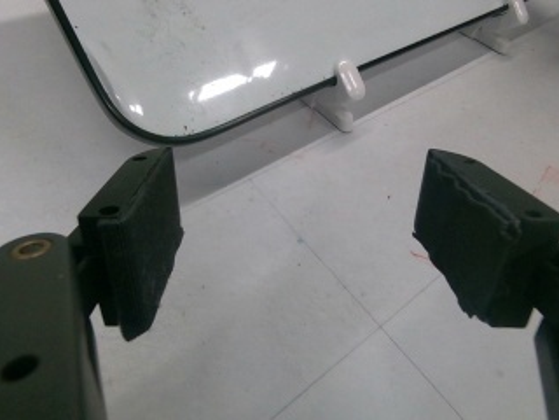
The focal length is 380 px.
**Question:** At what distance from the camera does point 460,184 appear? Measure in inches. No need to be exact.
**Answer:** ~4 inches

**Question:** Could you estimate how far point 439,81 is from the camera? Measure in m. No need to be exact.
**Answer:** ~0.27 metres

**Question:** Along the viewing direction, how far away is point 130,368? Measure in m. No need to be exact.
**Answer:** ~0.14 metres

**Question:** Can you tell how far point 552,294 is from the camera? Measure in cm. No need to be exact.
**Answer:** ~7 centimetres

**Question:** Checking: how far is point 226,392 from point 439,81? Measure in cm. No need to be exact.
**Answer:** ~24 centimetres

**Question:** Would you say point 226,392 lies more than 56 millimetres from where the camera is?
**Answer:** yep

